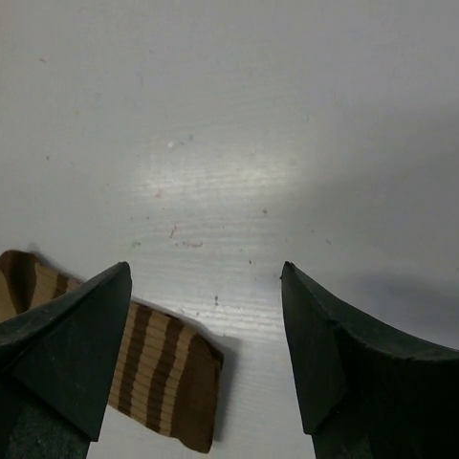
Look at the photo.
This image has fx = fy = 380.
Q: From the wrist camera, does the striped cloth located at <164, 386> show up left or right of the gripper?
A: Left.
